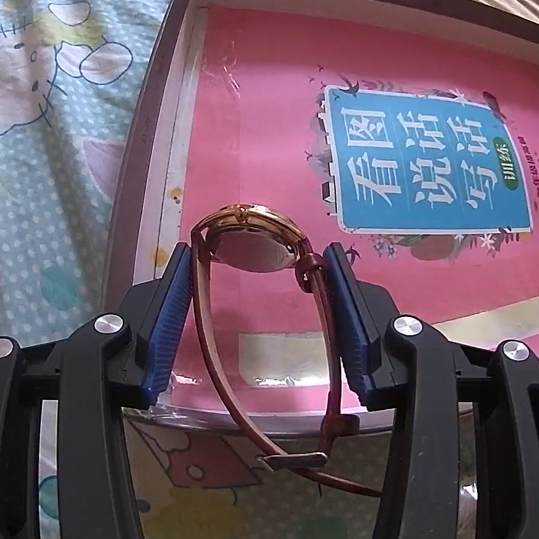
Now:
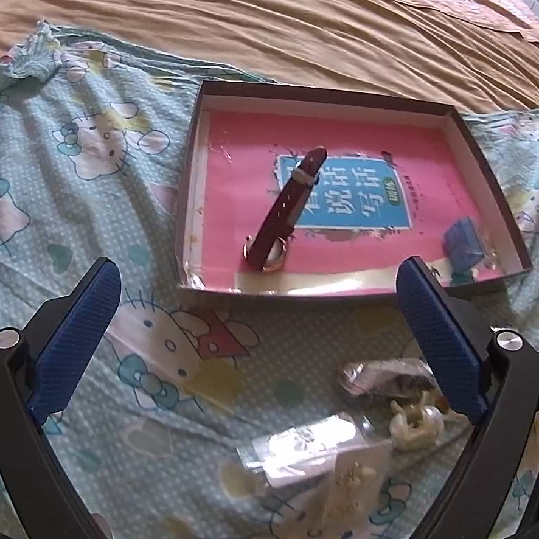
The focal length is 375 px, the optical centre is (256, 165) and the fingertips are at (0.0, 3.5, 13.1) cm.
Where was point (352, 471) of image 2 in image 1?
out of view
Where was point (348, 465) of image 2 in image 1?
out of view
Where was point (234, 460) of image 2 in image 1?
out of view
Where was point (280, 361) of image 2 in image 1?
[315, 489]
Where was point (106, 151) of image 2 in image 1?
[28, 82]
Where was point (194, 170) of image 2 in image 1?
[170, 111]
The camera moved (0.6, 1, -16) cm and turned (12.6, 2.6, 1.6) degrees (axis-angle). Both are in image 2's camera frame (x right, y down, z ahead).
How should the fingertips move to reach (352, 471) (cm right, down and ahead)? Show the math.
In image 1: out of view, so can't triangulate
Estimated depth ≈ 15.9 cm
Right of the camera ≈ 5.6 cm
Down from the camera ≈ 17.9 cm
From the fingertips = (right, down, depth) − fingertips = (5.6, 17.9, 15.9) − (0.0, 3.5, 13.1) = (5.6, 14.4, 2.8) cm
Would closing now pinch that exact spot? no
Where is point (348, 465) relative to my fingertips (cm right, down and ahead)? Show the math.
In image 1: out of view, so can't triangulate
Estimated depth ≈ 16.1 cm
Right of the camera ≈ 5.4 cm
Down from the camera ≈ 17.5 cm
From the fingertips = (right, down, depth) − fingertips = (5.4, 17.5, 16.1) − (0.0, 3.5, 13.1) = (5.4, 14.0, 3.0) cm
Would closing now pinch that exact spot? no
